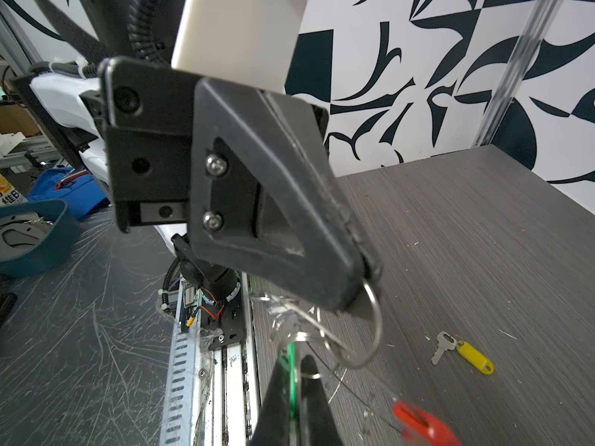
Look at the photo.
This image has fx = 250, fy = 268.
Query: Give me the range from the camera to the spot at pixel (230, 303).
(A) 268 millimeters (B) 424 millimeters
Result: B
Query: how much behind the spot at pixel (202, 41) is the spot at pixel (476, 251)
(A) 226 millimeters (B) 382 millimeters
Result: B
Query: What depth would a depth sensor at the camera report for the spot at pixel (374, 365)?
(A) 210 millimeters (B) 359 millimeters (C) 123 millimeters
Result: B
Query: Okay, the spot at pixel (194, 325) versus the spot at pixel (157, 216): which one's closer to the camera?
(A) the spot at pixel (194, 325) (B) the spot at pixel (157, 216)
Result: B
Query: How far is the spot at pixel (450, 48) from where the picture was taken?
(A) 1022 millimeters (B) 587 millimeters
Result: B
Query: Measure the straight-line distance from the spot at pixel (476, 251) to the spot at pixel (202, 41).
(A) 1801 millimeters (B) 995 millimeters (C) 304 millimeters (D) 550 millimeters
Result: D
